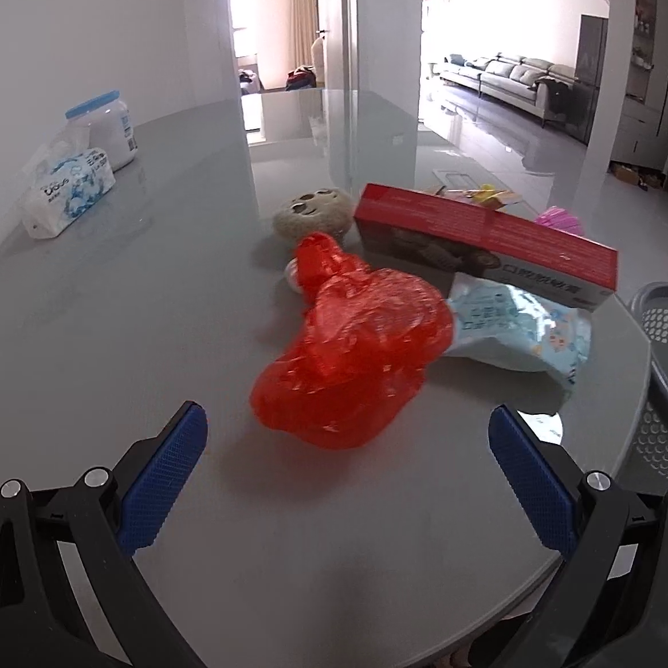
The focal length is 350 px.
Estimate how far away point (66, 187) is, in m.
0.371
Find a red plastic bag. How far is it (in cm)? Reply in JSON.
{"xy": [369, 338], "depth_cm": 14.6}
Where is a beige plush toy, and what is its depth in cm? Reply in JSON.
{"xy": [324, 211], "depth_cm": 28.2}
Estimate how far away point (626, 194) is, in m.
2.270
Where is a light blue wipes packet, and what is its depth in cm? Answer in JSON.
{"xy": [509, 327], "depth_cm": 19.2}
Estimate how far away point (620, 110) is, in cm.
216.0
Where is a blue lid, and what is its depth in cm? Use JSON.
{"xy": [107, 97], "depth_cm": 47.4}
